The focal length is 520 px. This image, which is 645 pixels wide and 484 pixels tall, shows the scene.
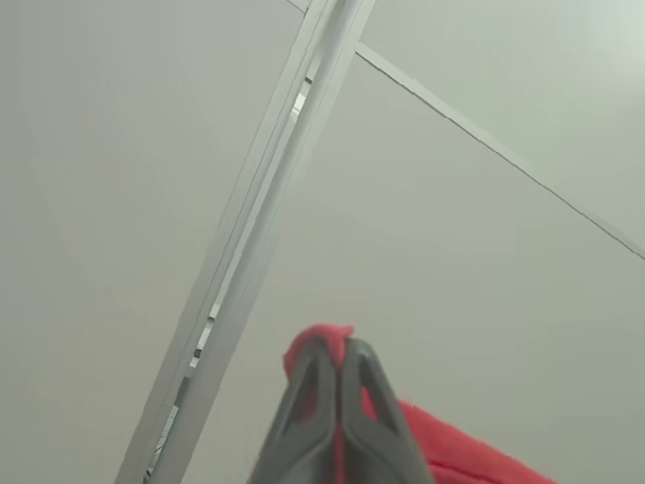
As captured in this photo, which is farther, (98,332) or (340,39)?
(340,39)

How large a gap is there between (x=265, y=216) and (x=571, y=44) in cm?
61.8

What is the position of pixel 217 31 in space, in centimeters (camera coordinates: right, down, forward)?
(-12.8, -25.5, 65.7)

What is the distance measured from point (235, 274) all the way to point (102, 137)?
0.214 m

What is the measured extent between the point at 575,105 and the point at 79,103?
0.761 metres

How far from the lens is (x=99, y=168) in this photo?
23.14 inches

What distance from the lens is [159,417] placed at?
60.1cm

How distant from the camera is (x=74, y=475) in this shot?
553mm

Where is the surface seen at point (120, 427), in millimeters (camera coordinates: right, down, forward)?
(-227, 208, 578)

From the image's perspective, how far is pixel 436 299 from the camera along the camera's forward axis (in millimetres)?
770

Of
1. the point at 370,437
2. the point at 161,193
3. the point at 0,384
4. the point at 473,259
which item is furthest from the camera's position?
the point at 473,259

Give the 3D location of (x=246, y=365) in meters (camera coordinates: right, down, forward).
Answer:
(-0.097, 0.156, 0.654)

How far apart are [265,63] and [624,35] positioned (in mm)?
680

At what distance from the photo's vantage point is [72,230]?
1.871 ft

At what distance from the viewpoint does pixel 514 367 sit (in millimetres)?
826

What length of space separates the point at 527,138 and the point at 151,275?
2.012 ft

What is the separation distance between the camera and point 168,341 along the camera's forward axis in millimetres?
609

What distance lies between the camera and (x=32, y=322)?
54.6cm

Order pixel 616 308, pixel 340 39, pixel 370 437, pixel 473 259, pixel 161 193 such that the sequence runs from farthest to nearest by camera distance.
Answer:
pixel 616 308 → pixel 473 259 → pixel 340 39 → pixel 161 193 → pixel 370 437

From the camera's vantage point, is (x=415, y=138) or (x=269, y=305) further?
(x=415, y=138)

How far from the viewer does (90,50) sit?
0.592m

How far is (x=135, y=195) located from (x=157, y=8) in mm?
218

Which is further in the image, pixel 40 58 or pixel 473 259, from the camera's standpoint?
pixel 473 259
